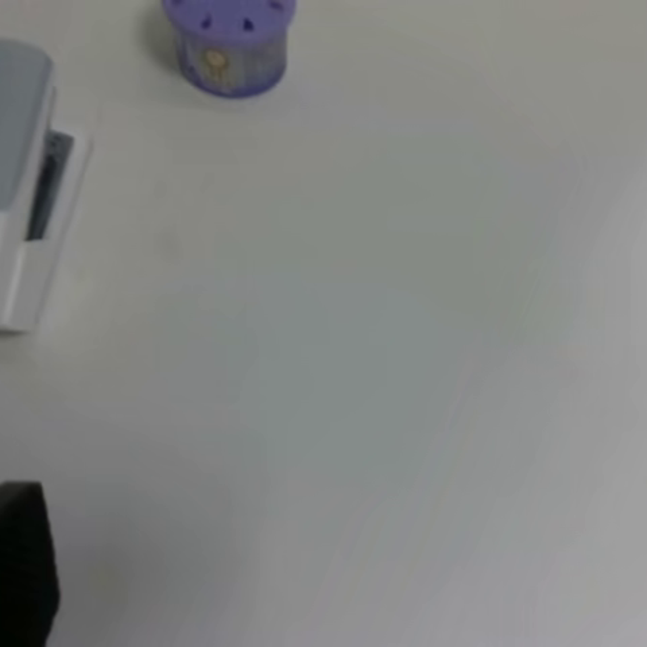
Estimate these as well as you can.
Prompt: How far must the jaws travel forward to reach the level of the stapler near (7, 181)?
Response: ~10.4 in

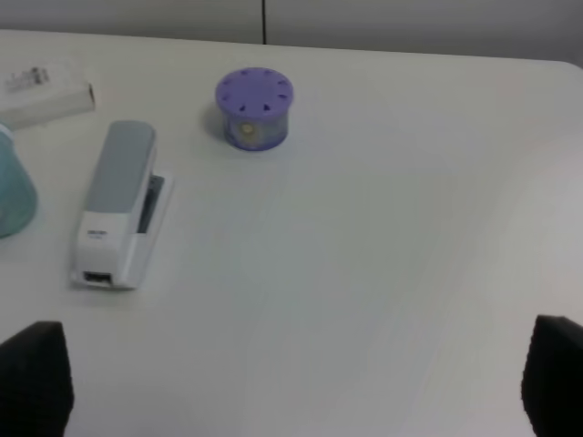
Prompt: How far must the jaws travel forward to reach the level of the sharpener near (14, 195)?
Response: ~13.4 in

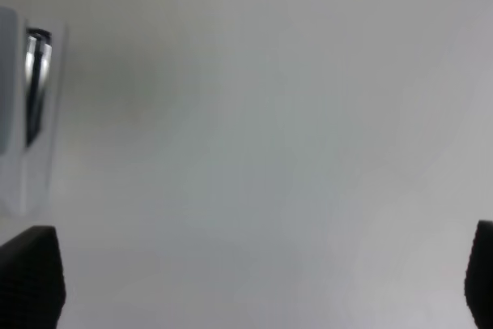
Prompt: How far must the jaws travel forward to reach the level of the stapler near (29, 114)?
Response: ~7.5 in

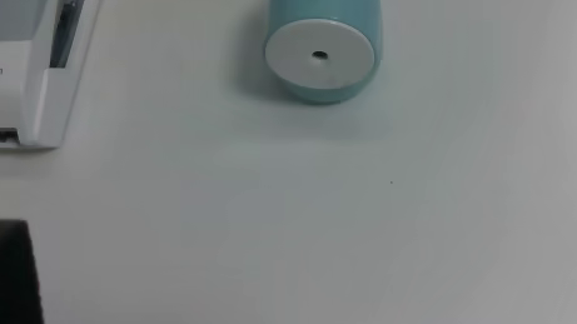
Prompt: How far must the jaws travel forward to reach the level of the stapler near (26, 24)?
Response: ~10.9 in

